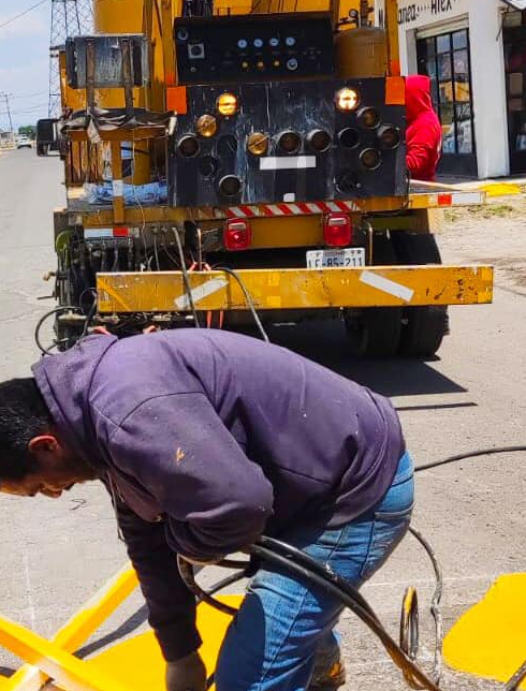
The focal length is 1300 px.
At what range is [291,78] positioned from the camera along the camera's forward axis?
8.23 m

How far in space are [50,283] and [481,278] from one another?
6481mm

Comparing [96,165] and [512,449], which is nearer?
[512,449]

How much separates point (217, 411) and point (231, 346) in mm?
172

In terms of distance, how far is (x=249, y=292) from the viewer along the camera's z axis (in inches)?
306

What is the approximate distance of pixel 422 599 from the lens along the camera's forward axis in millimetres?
4899

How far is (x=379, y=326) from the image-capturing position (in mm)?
8781

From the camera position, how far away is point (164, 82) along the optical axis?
8.18 meters

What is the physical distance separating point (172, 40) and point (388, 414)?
556 cm

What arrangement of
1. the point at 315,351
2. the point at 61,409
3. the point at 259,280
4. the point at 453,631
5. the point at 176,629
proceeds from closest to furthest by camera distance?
the point at 61,409, the point at 176,629, the point at 453,631, the point at 259,280, the point at 315,351

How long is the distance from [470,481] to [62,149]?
500 centimetres

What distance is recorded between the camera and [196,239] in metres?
8.01

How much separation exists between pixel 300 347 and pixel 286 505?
6.89 meters

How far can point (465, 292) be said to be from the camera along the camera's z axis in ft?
26.0

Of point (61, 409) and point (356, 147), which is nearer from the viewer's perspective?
point (61, 409)

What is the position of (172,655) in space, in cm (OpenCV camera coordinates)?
(-23, 76, 322)

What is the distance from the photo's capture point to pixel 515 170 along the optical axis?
2252 centimetres

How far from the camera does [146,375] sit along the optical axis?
8.57 ft

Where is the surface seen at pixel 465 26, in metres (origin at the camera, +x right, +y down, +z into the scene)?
(3.38, -5.38, 22.11)

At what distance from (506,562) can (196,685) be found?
7.31 feet

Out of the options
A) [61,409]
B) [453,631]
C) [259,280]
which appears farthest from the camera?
[259,280]

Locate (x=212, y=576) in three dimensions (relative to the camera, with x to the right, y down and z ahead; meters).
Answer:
(-0.21, 0.92, 5.19)

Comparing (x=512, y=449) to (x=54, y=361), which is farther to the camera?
(x=512, y=449)
